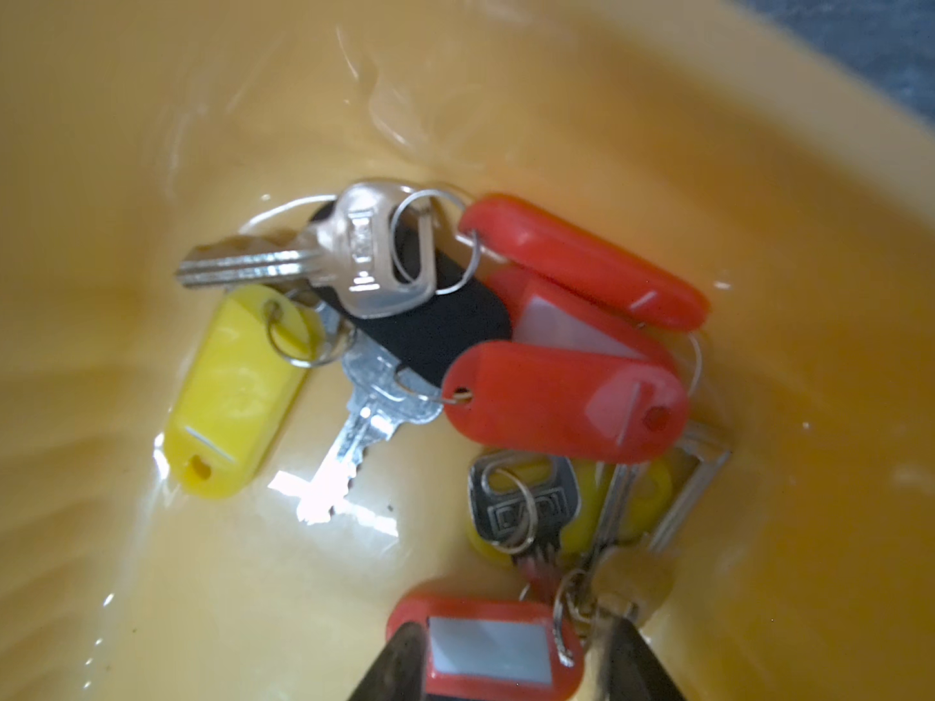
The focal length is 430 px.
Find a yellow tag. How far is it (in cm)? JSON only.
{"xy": [238, 391], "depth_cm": 9.2}
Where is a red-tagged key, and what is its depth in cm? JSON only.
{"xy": [518, 229], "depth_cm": 8.3}
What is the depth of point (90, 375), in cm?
8.4
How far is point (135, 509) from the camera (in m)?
0.102
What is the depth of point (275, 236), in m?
0.089
